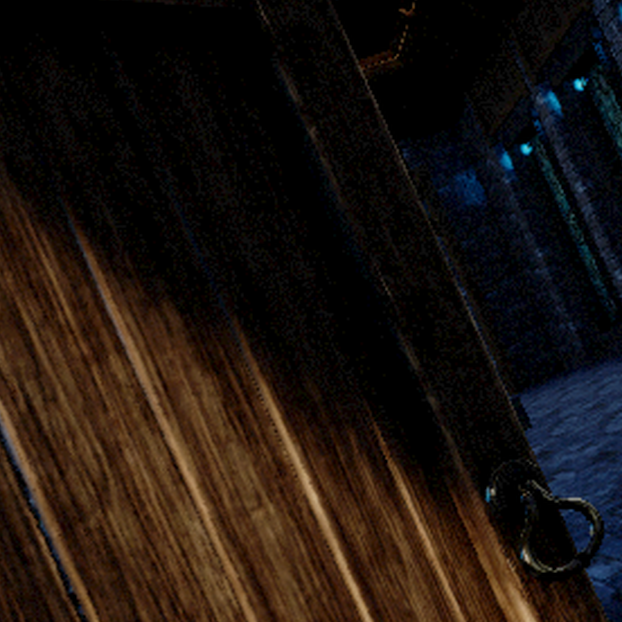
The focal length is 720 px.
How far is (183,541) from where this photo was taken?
70 centimetres

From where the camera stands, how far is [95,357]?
723mm

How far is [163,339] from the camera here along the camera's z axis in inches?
30.1

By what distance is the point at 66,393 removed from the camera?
70cm

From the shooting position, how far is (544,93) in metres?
14.4

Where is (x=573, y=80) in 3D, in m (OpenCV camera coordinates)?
(5.10, -4.41, 13.70)

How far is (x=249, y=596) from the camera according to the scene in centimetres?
71

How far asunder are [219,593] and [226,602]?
11mm

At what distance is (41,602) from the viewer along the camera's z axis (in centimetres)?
62

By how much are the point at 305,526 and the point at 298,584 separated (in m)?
0.06

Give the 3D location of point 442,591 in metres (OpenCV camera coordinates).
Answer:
(0.16, 0.34, 0.82)

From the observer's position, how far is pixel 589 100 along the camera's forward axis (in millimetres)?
13608

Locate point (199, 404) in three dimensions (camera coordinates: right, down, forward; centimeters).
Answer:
(-11, 10, 76)

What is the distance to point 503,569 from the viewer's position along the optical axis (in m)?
0.83
